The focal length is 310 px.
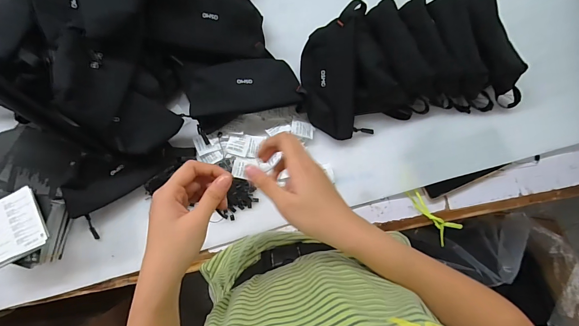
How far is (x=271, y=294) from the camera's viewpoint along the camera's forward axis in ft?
1.011

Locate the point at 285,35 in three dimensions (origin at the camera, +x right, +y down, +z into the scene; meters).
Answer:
(-0.007, -0.242, 0.588)

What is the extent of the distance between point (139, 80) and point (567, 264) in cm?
96.0

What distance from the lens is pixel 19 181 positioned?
0.512 m

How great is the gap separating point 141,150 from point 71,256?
0.237 m

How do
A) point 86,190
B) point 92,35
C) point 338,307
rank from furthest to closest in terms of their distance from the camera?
point 86,190
point 92,35
point 338,307

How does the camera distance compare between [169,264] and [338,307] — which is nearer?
[338,307]

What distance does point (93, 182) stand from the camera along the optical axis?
1.703 feet

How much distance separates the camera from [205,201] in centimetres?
30.6

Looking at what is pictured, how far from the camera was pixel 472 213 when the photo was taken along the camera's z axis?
54.8 centimetres

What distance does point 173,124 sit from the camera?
0.515m

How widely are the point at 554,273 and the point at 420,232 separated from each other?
365 mm

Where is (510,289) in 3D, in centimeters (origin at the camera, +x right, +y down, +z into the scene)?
(57.5, 32.8, 79.0)

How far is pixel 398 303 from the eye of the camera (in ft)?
0.828

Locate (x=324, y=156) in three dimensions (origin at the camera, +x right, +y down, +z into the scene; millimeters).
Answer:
(64, -11, 558)

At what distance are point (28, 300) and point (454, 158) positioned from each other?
0.772 metres

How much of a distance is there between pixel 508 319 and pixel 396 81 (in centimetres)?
35.1

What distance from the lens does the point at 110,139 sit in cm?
48.2

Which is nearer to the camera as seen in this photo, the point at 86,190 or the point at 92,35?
the point at 92,35

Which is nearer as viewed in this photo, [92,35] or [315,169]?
[315,169]

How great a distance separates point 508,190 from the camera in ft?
1.802

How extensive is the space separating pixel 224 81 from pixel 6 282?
0.513 meters

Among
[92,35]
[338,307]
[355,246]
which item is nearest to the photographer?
[338,307]
